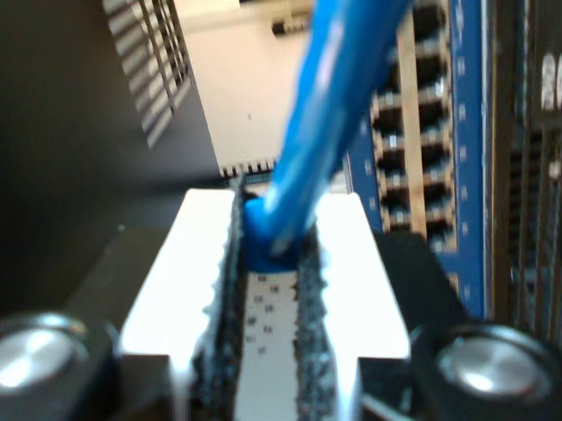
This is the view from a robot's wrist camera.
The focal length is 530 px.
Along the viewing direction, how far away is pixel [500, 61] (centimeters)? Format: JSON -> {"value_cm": 15.2}
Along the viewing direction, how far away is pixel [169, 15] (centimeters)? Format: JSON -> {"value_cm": 51.3}
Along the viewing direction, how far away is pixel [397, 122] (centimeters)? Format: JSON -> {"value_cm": 16.9}
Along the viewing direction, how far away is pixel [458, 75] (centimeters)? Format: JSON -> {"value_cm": 16.1}
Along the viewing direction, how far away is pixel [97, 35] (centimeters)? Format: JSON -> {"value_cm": 34.6}
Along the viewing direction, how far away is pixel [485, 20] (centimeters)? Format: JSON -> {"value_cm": 15.1}
